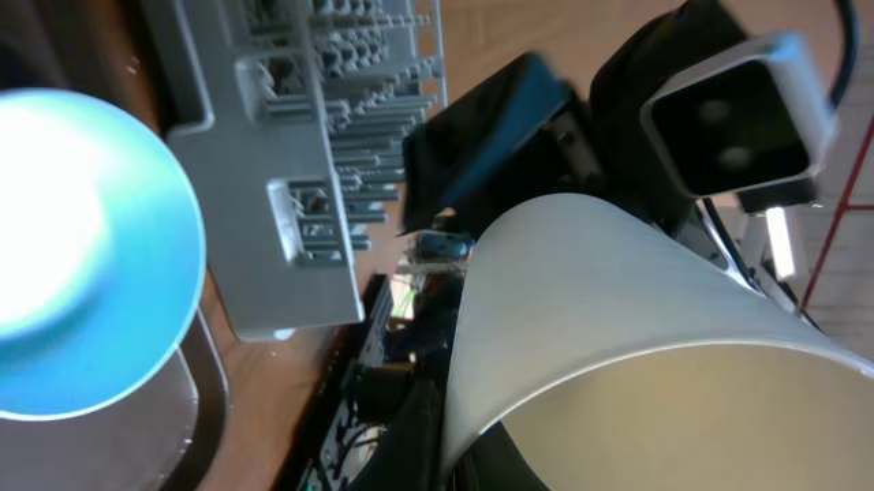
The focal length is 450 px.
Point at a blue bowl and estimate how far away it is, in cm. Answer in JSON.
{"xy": [101, 222], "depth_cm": 21.1}
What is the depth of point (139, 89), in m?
0.245
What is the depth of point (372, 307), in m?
0.608
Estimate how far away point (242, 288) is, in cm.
31.0
